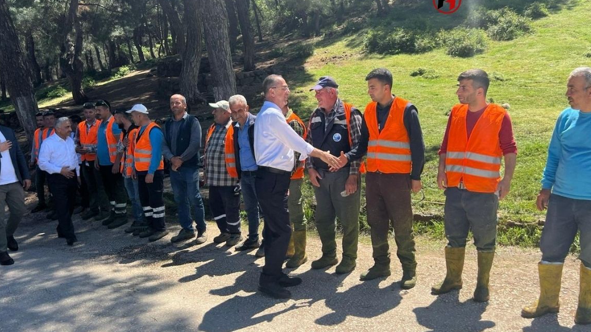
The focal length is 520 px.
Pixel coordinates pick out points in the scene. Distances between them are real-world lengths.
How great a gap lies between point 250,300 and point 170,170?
302cm

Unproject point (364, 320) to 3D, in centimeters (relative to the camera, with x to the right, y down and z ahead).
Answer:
(57, 127, 429)

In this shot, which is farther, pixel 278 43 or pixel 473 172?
pixel 278 43

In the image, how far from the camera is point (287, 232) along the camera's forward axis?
195 inches

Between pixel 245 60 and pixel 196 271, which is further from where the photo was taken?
pixel 245 60

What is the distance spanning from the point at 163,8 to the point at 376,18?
1339 centimetres

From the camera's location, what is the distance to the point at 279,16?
39654 mm

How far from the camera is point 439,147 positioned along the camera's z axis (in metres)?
9.16

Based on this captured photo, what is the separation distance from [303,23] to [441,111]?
75.6ft

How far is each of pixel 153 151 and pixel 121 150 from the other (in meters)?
1.20

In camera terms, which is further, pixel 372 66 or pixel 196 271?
pixel 372 66

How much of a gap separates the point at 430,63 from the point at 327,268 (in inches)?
523

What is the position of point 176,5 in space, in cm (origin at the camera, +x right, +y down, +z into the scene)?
(-533, -718, 2330)

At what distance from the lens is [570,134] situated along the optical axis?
3959 millimetres

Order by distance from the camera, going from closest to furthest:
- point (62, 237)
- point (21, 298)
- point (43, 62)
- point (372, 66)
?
point (21, 298) → point (62, 237) → point (372, 66) → point (43, 62)

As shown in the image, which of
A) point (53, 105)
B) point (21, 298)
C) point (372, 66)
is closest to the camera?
point (21, 298)

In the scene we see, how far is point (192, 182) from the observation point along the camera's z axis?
7.03 metres

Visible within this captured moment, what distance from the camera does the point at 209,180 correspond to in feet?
21.7

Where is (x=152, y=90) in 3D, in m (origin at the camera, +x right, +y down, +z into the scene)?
(-6.03, -3.21, 22.09)

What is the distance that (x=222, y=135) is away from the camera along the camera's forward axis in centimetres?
663

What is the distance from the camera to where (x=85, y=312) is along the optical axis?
4825 mm

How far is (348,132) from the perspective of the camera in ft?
17.1

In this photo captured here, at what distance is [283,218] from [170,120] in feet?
9.82
